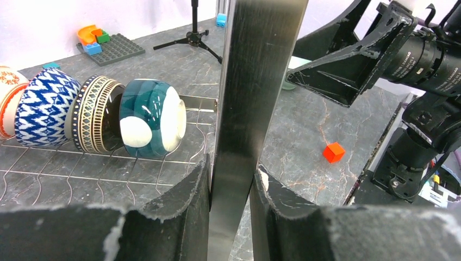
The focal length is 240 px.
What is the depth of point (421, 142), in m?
0.396
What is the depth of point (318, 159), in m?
0.441
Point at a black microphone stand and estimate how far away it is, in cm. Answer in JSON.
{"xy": [192, 39], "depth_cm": 67.4}
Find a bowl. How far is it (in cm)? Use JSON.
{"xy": [153, 107], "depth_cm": 28.4}
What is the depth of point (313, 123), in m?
0.514
